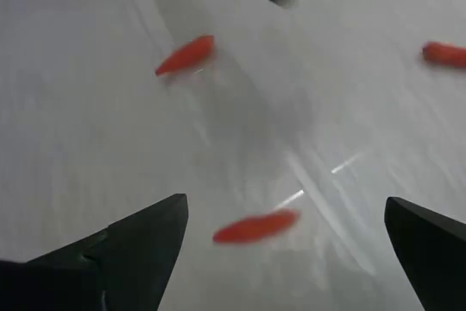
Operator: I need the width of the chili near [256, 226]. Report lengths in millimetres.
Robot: 17 millimetres.
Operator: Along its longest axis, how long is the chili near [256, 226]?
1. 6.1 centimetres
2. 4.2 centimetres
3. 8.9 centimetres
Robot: 1
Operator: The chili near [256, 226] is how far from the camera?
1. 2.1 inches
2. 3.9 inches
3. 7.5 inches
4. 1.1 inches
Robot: 3
